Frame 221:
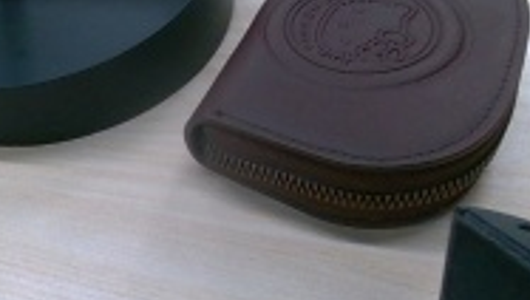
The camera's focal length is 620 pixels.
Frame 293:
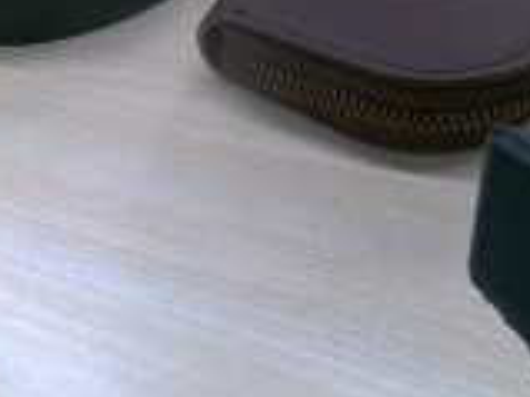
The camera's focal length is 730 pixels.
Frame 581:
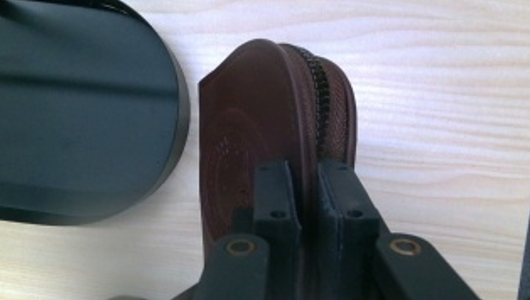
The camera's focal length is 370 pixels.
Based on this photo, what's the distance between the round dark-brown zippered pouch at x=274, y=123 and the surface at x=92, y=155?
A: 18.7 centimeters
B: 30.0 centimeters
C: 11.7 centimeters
A

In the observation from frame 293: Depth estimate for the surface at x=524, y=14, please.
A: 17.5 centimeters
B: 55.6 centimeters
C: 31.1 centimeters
A

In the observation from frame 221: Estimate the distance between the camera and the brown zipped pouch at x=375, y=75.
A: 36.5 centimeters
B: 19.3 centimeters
B

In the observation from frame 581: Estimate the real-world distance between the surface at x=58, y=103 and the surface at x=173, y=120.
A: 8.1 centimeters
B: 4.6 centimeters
A

